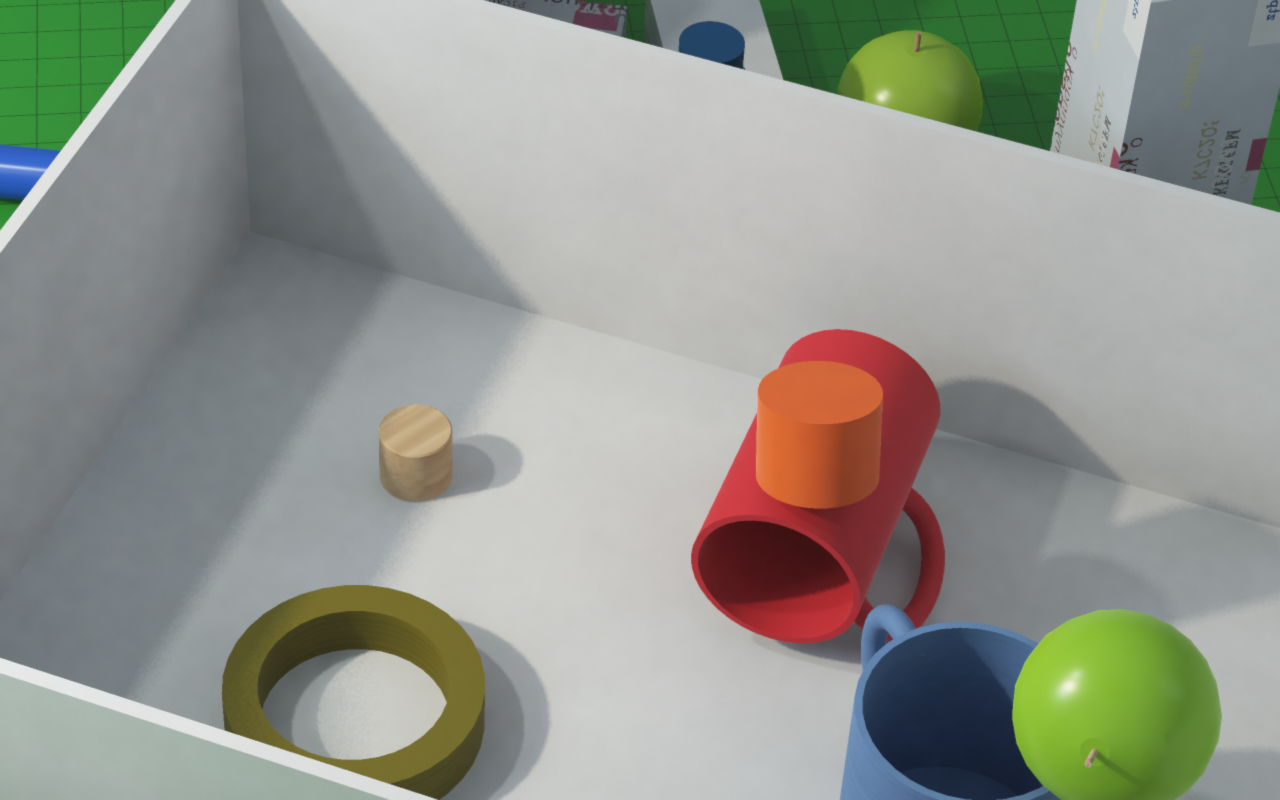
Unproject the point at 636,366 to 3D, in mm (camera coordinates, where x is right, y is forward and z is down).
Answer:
(-2, 1441, -15)

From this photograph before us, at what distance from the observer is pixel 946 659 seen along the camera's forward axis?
123.7cm

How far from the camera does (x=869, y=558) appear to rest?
50.67 inches

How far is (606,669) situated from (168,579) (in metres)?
0.187

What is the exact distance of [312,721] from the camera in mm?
1292

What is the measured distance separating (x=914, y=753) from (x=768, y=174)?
0.254 meters

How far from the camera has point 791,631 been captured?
1315 mm

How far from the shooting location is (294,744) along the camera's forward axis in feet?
4.210

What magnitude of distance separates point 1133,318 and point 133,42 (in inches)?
21.18

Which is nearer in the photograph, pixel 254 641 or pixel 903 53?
pixel 254 641

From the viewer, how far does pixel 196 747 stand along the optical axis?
3.534 feet

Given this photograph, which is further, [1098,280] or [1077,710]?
[1098,280]

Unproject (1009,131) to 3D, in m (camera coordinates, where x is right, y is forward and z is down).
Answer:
(0.180, 1.570, -0.131)

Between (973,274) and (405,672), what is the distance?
0.290 m

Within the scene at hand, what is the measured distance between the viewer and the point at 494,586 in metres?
1.346

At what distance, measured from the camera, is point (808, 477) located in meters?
1.248

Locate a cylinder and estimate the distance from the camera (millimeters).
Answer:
[818,434], 1238 millimeters

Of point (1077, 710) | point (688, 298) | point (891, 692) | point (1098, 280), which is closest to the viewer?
point (1077, 710)
